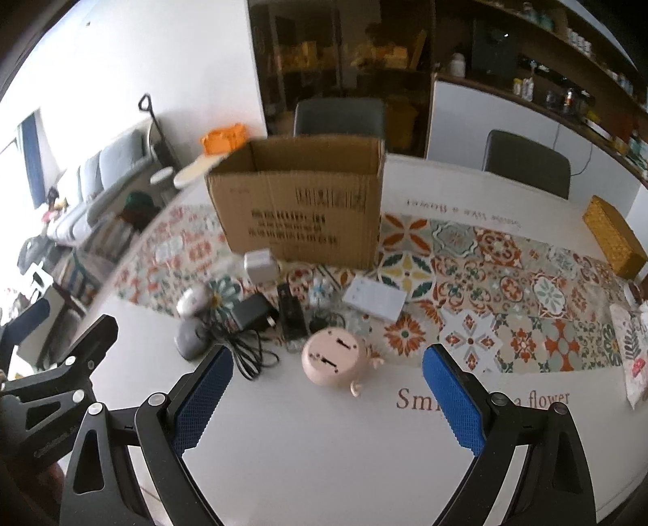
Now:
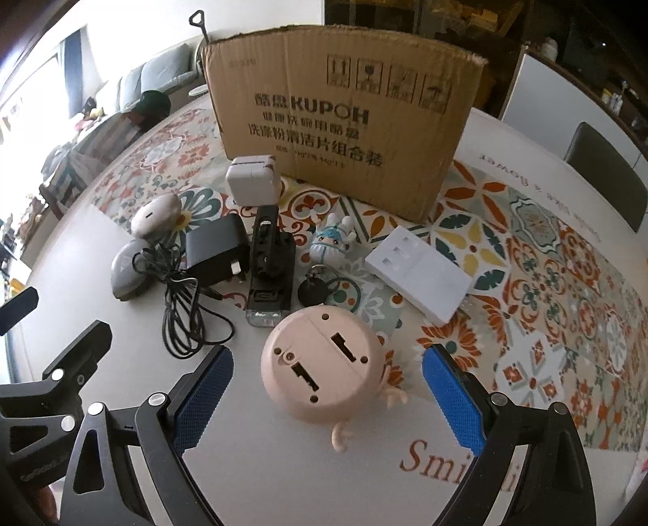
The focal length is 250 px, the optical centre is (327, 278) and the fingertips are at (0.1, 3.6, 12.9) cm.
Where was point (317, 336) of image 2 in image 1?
[328, 342]
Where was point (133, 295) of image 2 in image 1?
[197, 355]
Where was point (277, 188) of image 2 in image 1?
[277, 269]
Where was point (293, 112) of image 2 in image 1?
[278, 220]
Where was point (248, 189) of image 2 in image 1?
[260, 274]
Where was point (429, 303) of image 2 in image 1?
[385, 313]
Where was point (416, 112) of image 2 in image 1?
[350, 213]
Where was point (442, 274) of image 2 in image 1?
[389, 296]
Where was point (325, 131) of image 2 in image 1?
[301, 229]
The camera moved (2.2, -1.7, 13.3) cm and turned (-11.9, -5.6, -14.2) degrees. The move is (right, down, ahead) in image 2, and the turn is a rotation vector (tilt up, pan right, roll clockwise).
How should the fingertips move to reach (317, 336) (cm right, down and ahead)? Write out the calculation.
Same point in image 1: (328, 342)
Lens distortion: small
Corrected for the turn = (328, 342) rotated by (11.9, 5.6, 14.2) degrees = (343, 291)
Disparity in y = 291 - 336 = -45 px
Pixels from centre = 291 - 278 = 13 px
Depth = (focal length · move down - pixels from centre · move ahead) / disparity = (250 · (-1.7) - 13 · 13.3) / (-45) = (-425 - 172.9) / (-45) = -597.9 / (-45) = 13.3 cm
Right of the camera = (x - centre x) · depth / focal length = (317 - 327) · 13.3 / 250 = -0.5 cm
Down from the camera = (y - centre y) · depth / focal length = (336 - 278) · 13.3 / 250 = 3.1 cm
Offset = (right, down, depth) - fingertips = (-0.5, 3.1, 13.3) - (0.1, 3.6, 12.9) = (-0.6, -0.5, 0.4) cm
If I closed now, would that point be between the fingertips? yes
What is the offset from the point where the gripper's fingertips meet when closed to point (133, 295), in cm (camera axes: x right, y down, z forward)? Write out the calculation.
Same point in image 1: (197, 355)
Lens distortion: too large to triangulate
Depth ≈ 17.2 cm
Right of the camera ≈ -17.3 cm
Down from the camera ≈ 1.6 cm
Offset = (right, down, depth) - fingertips = (-17.3, 1.6, 17.2) - (0.1, 3.6, 12.9) = (-17.4, -2.0, 4.3) cm
If I closed now, would that point be between the fingertips? no
